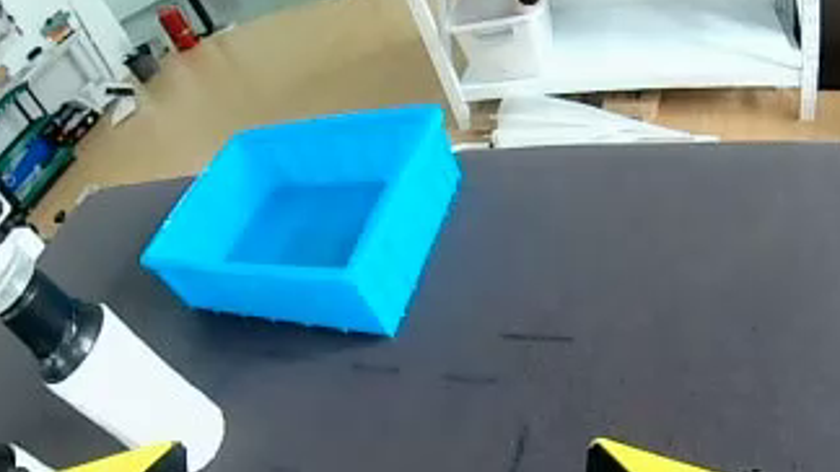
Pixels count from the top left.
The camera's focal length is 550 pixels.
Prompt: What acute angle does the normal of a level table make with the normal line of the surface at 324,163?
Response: 85 deg

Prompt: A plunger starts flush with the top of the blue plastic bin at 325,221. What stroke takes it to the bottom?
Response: 65 mm

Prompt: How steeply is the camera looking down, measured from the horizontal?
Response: 41 deg

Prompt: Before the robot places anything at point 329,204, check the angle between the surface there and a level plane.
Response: 2 deg

